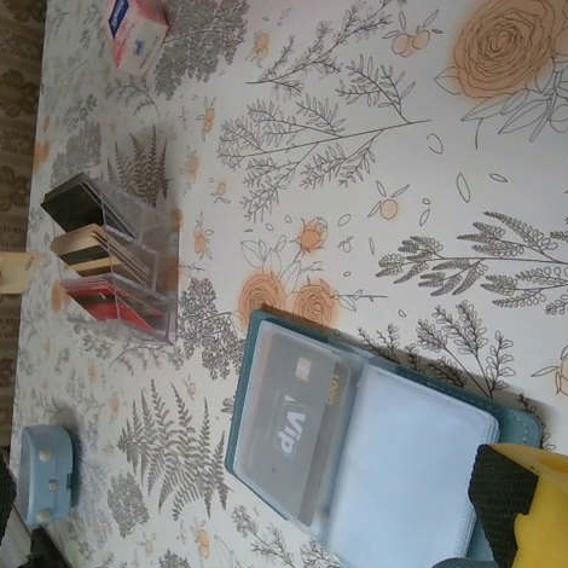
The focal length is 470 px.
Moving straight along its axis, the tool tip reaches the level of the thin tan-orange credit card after 0.219 m.
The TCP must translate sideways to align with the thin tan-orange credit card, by 0.147 m left.
